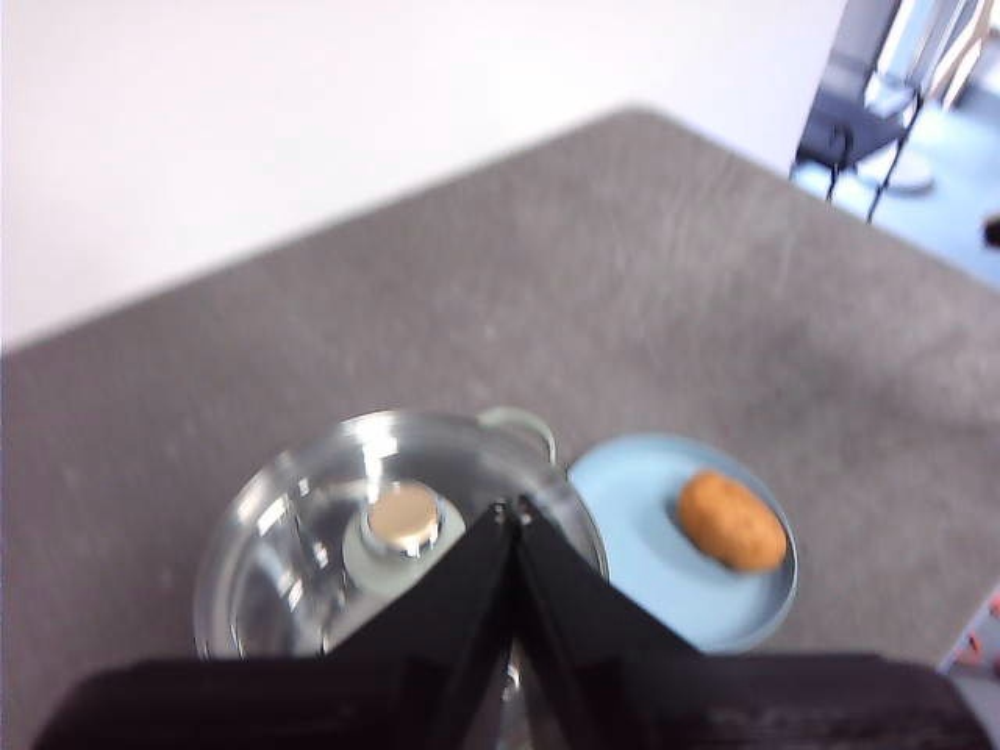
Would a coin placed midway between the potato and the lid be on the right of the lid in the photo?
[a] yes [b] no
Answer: a
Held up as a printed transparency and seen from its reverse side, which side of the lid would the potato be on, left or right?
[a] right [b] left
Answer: b
